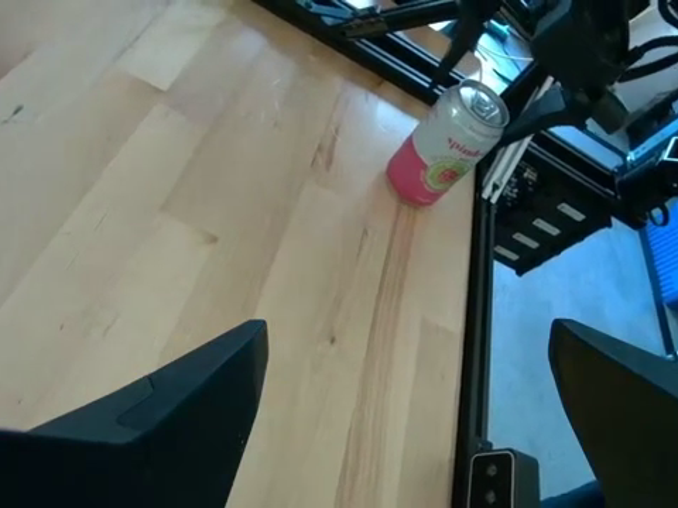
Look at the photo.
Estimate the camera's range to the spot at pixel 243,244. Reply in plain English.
Maybe 37.0 centimetres.
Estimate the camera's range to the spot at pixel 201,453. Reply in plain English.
Maybe 7.5 centimetres.
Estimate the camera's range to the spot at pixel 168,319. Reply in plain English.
Maybe 31.7 centimetres.
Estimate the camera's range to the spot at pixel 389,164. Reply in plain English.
Maybe 47.8 centimetres.
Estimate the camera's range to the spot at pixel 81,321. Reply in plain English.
Maybe 29.4 centimetres.
